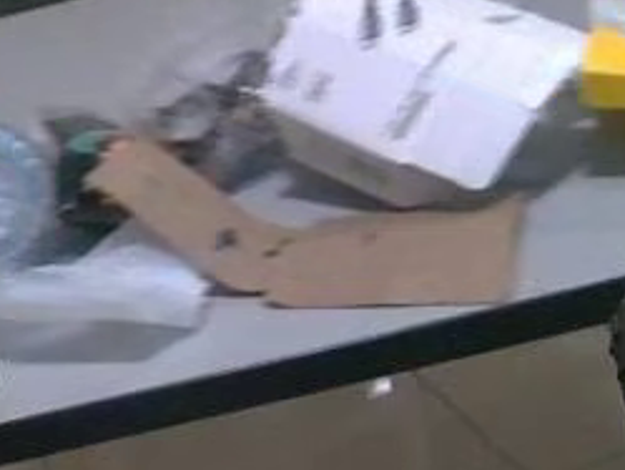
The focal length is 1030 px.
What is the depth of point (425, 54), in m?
0.408
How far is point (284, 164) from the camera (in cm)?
46.3
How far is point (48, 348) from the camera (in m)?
0.369
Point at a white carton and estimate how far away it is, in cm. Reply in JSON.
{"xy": [407, 86], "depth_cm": 40.3}
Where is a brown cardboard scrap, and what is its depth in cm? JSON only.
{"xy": [380, 257], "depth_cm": 37.2}
